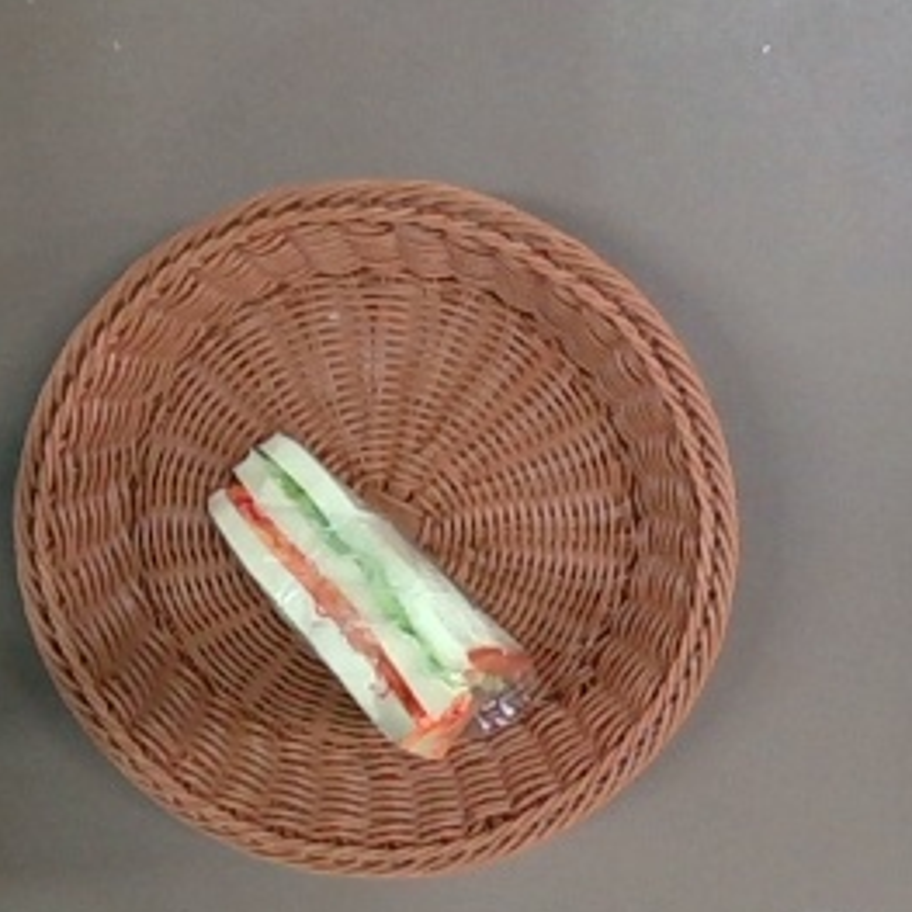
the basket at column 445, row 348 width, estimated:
0.290 m.
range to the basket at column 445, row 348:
0.566 m.
